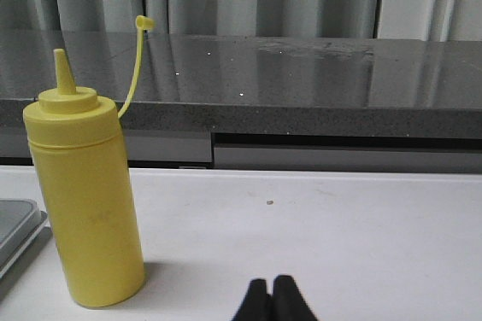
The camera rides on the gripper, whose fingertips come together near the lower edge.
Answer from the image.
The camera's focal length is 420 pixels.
> What side-to-side motion aligns the claw with the bottle @ (77, 144)?
0.135 m left.
> how far is the bottle @ (77, 144) in front of gripper along the direction its pointing
0.180 m.
